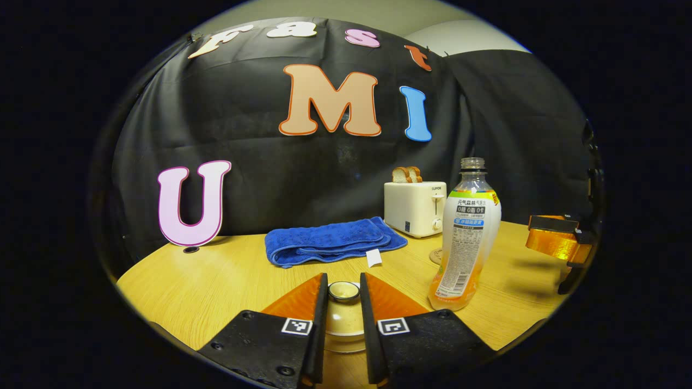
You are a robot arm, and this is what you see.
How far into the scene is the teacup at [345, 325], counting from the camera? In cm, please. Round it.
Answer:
13
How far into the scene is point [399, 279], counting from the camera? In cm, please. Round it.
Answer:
24
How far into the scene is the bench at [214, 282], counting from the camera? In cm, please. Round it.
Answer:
20
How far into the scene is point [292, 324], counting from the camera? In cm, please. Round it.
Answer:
6
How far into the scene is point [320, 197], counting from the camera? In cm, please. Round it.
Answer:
56
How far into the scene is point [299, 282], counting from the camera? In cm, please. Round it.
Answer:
25
